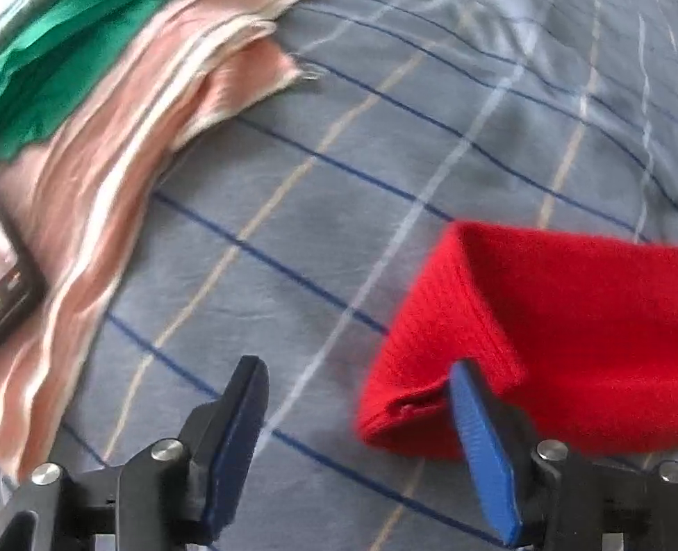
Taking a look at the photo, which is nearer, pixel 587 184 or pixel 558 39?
pixel 587 184

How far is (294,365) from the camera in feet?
0.472

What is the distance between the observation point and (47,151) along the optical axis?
16.0 cm

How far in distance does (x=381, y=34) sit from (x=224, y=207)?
14.9 centimetres

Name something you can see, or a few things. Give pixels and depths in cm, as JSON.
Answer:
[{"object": "red sweater", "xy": [672, 347], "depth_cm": 14.9}, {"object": "grey checked bedspread", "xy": [498, 89], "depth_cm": 21.2}]

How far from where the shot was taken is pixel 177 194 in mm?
168

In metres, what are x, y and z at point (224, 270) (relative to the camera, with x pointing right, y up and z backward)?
(-0.043, 0.002, -0.156)

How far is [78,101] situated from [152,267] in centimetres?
9.8

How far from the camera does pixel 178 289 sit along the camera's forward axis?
153mm

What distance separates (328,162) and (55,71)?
0.514 feet

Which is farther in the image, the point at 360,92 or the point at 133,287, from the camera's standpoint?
the point at 360,92

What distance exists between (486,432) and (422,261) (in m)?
0.088

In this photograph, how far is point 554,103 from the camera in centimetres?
20.9

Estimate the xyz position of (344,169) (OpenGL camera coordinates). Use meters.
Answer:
(0.002, 0.044, -0.177)

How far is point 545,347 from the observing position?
146 millimetres

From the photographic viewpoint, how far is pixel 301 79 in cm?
19.8

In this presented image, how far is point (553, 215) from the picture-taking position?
177 mm

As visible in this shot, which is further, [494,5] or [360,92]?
[494,5]
